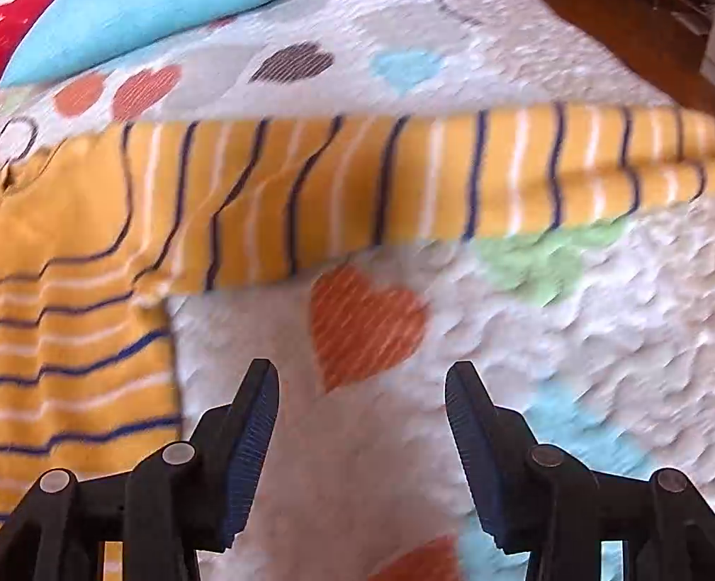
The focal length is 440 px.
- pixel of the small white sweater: Not found.
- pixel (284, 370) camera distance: 18.9 cm.
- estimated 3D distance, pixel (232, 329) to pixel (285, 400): 4.6 cm.
